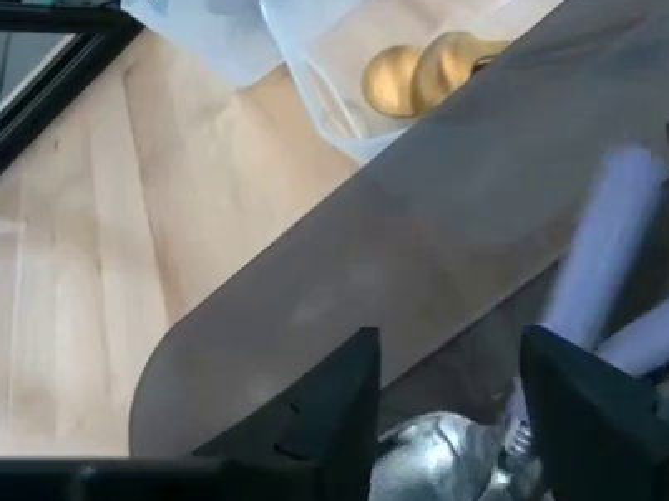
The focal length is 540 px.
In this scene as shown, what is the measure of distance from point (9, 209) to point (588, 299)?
54.9 centimetres

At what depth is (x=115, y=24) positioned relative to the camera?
552 millimetres

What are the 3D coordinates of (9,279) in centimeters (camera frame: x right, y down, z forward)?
(-25.9, 2.3, 47.0)

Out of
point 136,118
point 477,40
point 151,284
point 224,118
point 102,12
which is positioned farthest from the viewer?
point 102,12

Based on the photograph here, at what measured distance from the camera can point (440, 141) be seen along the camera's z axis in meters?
0.234

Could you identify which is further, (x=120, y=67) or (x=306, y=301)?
(x=120, y=67)

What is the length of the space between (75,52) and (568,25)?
20.55 inches

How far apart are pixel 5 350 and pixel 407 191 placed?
33.1 cm

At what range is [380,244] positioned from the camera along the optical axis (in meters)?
0.233

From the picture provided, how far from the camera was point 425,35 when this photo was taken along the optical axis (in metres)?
0.291

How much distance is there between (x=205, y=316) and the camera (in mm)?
279

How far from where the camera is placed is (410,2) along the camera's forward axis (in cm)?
31.5

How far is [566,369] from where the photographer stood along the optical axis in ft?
0.265

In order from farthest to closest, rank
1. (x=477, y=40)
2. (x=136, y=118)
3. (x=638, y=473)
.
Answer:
1. (x=136, y=118)
2. (x=477, y=40)
3. (x=638, y=473)

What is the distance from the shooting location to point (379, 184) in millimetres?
247

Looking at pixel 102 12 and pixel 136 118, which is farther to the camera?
pixel 102 12

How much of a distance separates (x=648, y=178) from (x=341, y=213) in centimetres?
13.9

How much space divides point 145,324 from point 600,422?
291mm

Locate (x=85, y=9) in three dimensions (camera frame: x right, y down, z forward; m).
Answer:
(-0.232, -0.228, 0.543)

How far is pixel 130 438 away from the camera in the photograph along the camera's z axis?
27.6 centimetres

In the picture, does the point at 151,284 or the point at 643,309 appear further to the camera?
the point at 151,284

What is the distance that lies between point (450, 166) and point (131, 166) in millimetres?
290

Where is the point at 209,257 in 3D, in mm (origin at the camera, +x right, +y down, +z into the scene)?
(-68, 4, 314)
